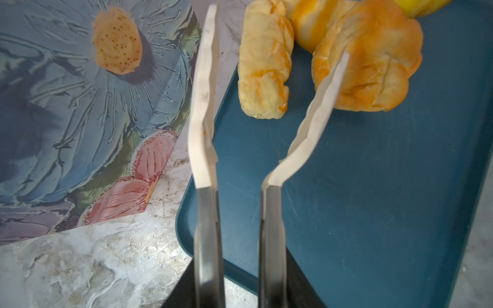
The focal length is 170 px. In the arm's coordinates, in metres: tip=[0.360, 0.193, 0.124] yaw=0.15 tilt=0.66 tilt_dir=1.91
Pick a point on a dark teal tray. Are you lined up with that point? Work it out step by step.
Dark teal tray: pixel (380, 197)
Going straight down, the gripper lands at: (254, 218)
Offset right in the image ≈ 0.132 m
Offset up in the image ≈ 0.022 m
Image right, in the arm's axes = (cos(yaw), sin(yaw)) = (cos(0.15), sin(0.15)) = (0.989, 0.149)
Image up, in the arm's axes = (-sin(yaw), cos(yaw)) = (-0.149, 0.989)
Move = offset right × image right + offset up × image up = 0.132 × (0.989, 0.149) + 0.022 × (-0.149, 0.989) = (0.127, 0.041) m
Target = tip + move = (0.360, 0.193) + (0.127, 0.041) = (0.487, 0.234) m
Length of the move = √(0.127² + 0.041²) = 0.133 m
Lined up (within 0.02 m)? 0.133 ≥ 0.02, so no
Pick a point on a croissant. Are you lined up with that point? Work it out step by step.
Croissant: pixel (267, 36)
Going straight down, the gripper lands at: (254, 218)
Offset right in the image ≈ 0.020 m
Offset up in the image ≈ 0.158 m
Image right, in the arm's axes = (cos(yaw), sin(yaw)) = (cos(0.15), sin(0.15)) = (0.989, 0.149)
Image up, in the arm's axes = (-sin(yaw), cos(yaw)) = (-0.149, 0.989)
Move = offset right × image right + offset up × image up = 0.020 × (0.989, 0.149) + 0.158 × (-0.149, 0.989) = (-0.004, 0.159) m
Target = tip + move = (0.360, 0.193) + (-0.004, 0.159) = (0.356, 0.352) m
Length of the move = √((-0.004)² + 0.159²) = 0.159 m
Lined up (within 0.02 m)? 0.159 ≥ 0.02, so no
